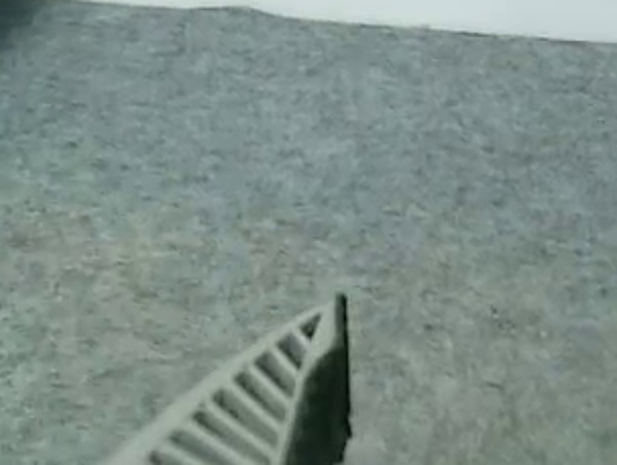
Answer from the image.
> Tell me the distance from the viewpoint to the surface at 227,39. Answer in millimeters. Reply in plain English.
Relative to the camera, the surface at 227,39 sits at a depth of 512mm.
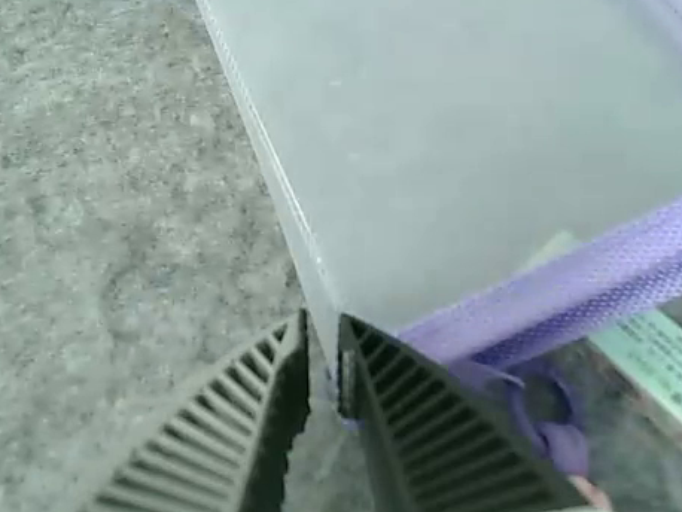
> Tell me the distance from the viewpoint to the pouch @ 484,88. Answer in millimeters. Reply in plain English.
Relative to the camera, the pouch @ 484,88 sits at a depth of 190mm.
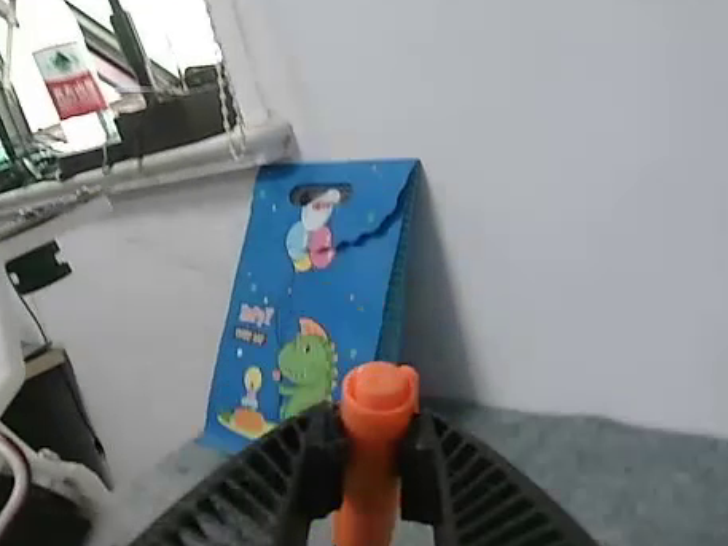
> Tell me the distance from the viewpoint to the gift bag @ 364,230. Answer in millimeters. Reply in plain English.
Relative to the camera, the gift bag @ 364,230 sits at a depth of 562mm.
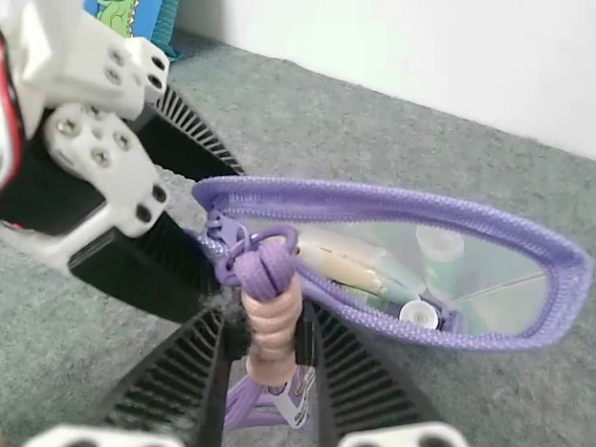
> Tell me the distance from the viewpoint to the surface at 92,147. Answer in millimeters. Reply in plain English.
Relative to the camera, the surface at 92,147 sits at a depth of 112mm.
